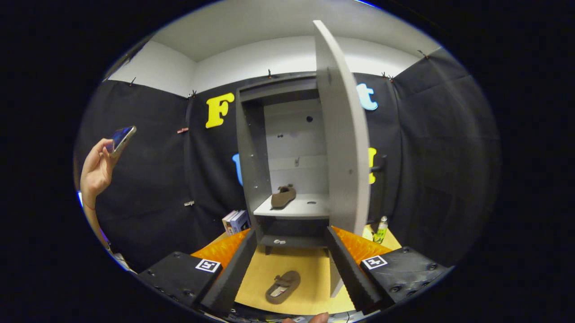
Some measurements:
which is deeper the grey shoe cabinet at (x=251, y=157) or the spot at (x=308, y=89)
grey shoe cabinet at (x=251, y=157)
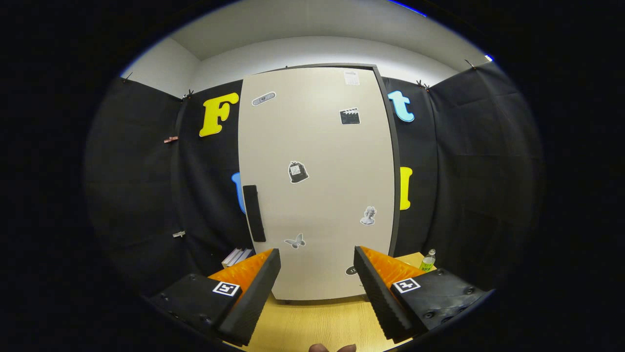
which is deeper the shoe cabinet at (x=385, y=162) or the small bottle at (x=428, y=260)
small bottle
